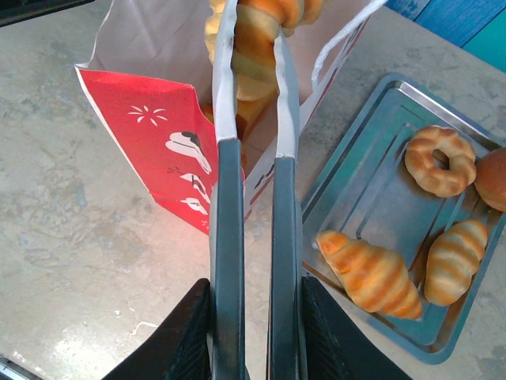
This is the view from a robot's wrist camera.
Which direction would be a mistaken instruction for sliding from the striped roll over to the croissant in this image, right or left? right
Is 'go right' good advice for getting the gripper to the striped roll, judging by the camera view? yes
